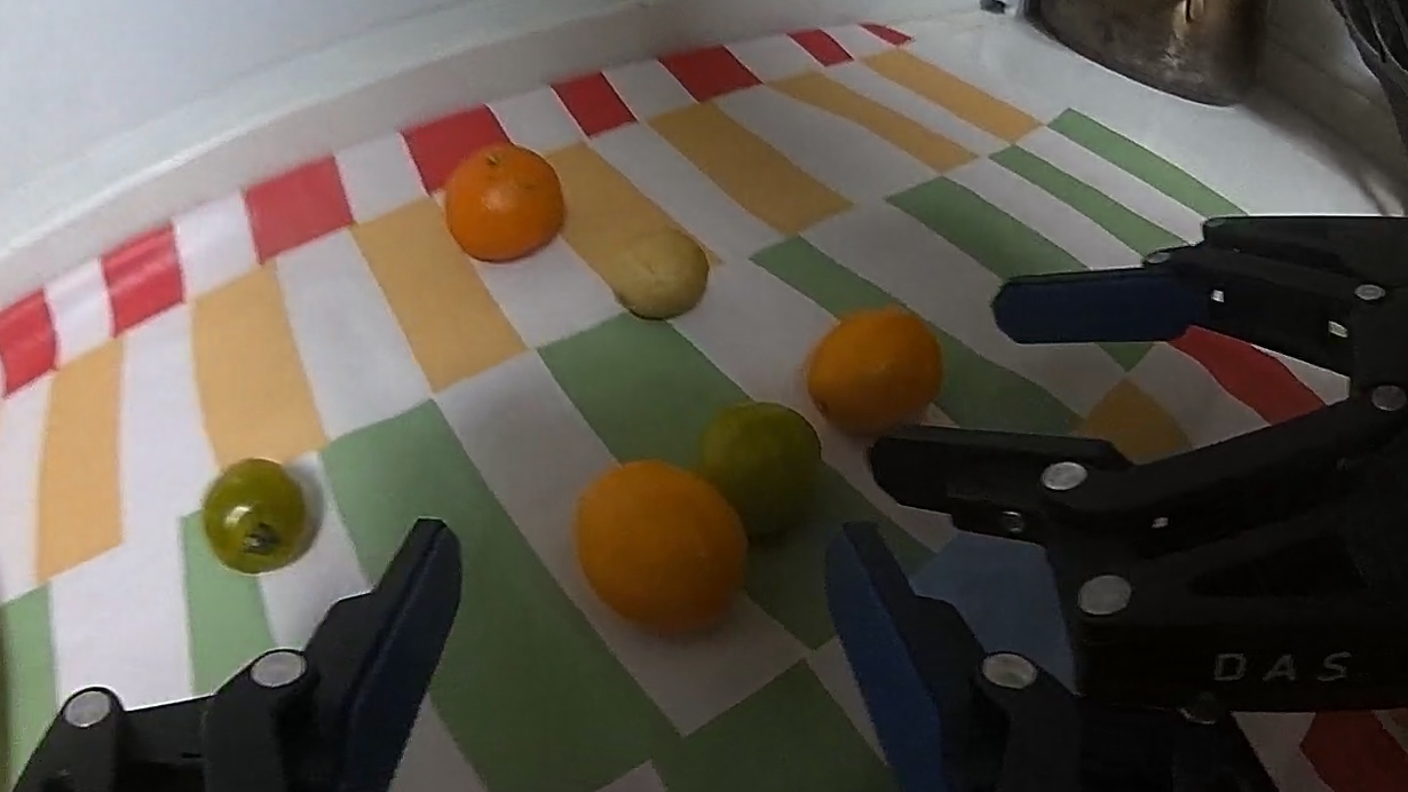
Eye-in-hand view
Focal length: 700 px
1. Horizontally, relative to the orange at (659, 538), is the steel pot at (1162, 6) left or right in the picture?
Right.
2. Toward the steel pot at (1162, 6): does the green fruit at (761, 451) go closer to the camera or farther from the camera?
Farther.
3. Is the orange at (659, 538) less than 17 millimeters in width? (yes/no)
No.
4. Considering the location of the green fruit at (761, 451), what displacement along the camera's left/right, up/down and forward/back would the orange at (659, 538) need to reach it?
22 millimeters right, 14 millimeters up, 19 millimeters forward.
5. Direction in the image for moving the orange at (659, 538) to the steel pot at (1162, 6)? Answer up or down.
Up.
